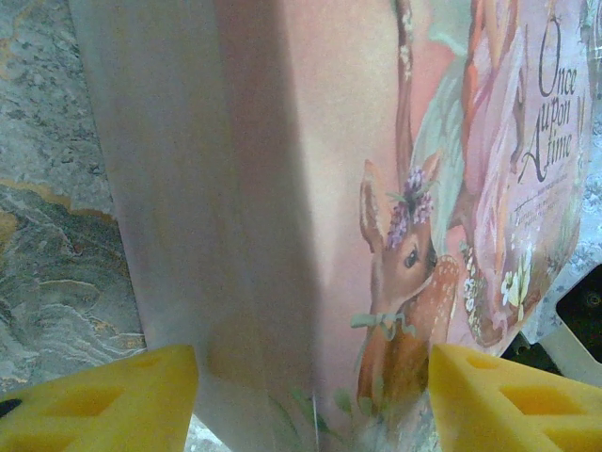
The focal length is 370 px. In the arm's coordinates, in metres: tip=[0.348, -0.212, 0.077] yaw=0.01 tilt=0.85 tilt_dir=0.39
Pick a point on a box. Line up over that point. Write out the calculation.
Box: at (282, 188)
Spot straight below the gripper: (310, 365)
Offset right in the picture ~ -0.023 m
Offset up in the picture ~ 0.046 m
Picture right, in the arm's axes = (cos(yaw), sin(yaw)) = (cos(0.01), sin(0.01)) = (1.000, 0.010)
Picture up, in the arm's axes = (-sin(yaw), cos(yaw)) = (-0.010, 1.000)
Move = offset right * picture right + offset up * picture up = -0.023 * (1.000, 0.010) + 0.046 * (-0.010, 1.000) = (-0.023, 0.046) m
Goal = tip + move = (0.348, -0.212) + (-0.023, 0.046) = (0.325, -0.166) m
Distance to move = sqrt((-0.023)**2 + 0.046**2) = 0.051 m
Lined up before moving (within 0.02 m)? 0.051 >= 0.02, so no
